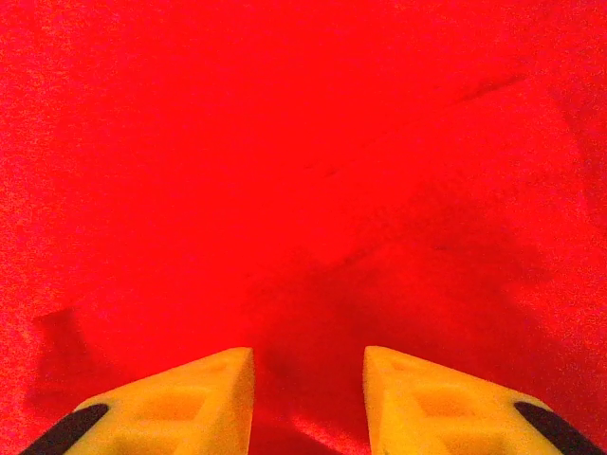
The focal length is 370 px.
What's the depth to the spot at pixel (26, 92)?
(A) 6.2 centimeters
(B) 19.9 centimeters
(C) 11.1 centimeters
(C) 11.1 centimeters
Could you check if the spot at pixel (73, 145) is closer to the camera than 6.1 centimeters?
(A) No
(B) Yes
(A) No
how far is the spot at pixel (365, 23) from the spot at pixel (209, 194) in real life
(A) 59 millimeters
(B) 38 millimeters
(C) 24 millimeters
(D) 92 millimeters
(A) 59 millimeters
